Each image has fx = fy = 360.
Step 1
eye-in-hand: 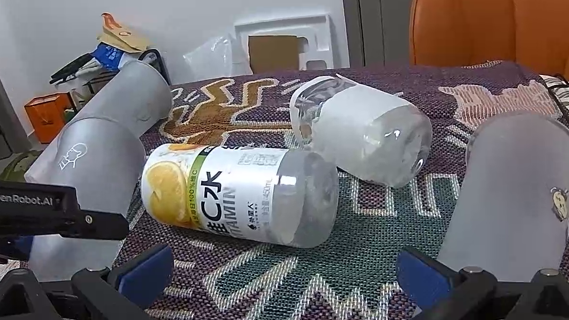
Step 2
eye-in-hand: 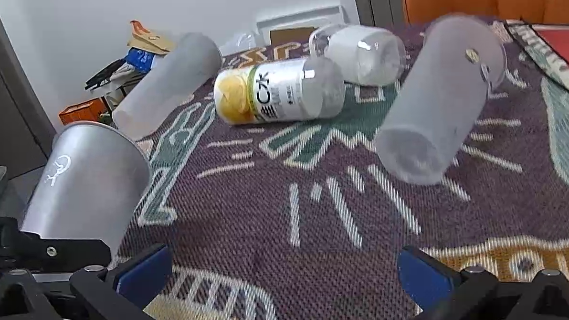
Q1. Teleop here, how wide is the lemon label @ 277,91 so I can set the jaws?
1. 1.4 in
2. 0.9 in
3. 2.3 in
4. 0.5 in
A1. 3

